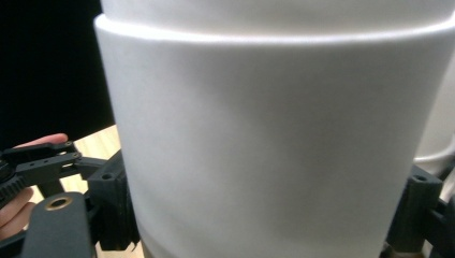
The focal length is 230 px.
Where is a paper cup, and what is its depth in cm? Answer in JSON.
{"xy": [268, 133], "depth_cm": 4.1}
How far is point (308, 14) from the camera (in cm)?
3.7
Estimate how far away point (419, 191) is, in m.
0.07
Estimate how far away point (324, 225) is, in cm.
5.1
